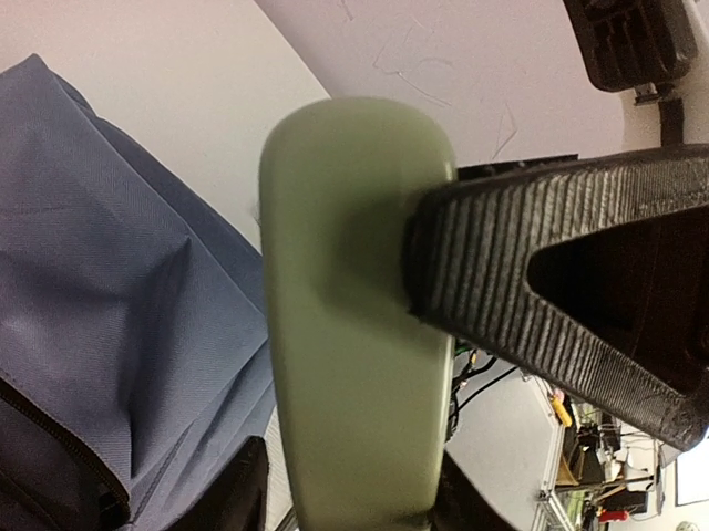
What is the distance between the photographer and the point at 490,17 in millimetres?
434

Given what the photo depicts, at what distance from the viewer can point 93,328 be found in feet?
0.473

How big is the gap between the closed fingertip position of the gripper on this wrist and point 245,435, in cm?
15.2

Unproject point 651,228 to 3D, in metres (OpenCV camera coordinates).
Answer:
(0.066, -0.006, 0.062)

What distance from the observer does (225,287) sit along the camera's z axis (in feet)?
0.629

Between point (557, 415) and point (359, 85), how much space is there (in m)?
0.859

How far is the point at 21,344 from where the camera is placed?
0.106 metres

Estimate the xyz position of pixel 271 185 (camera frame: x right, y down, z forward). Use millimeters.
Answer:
(-10, -10, 51)

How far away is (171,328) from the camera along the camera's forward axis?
0.538 ft

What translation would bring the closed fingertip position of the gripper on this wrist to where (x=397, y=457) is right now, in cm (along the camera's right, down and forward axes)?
(0.9, -1.6, -3.3)

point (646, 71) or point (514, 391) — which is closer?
point (646, 71)

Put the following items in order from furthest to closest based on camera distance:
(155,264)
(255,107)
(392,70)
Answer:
(392,70) → (255,107) → (155,264)

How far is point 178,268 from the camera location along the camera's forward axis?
0.173 meters

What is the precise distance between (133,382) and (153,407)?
0.051 feet

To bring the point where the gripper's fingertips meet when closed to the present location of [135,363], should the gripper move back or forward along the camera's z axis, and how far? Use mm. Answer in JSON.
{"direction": "forward", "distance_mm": 62}

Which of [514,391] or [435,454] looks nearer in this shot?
[435,454]

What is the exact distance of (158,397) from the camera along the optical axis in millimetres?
153

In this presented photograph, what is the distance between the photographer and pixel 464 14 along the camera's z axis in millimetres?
450

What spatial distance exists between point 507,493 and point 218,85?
0.785m

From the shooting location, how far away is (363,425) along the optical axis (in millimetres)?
59

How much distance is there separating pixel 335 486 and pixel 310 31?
2.186ft

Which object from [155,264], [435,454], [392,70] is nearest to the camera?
[435,454]

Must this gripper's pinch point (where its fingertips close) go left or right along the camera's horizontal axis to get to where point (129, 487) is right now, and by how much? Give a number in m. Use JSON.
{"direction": "left", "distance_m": 0.094}

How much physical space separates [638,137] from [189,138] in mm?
602

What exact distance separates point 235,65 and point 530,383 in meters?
0.806

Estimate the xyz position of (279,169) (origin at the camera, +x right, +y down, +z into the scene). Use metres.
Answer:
(-0.009, -0.012, 0.051)

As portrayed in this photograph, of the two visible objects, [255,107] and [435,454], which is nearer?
[435,454]
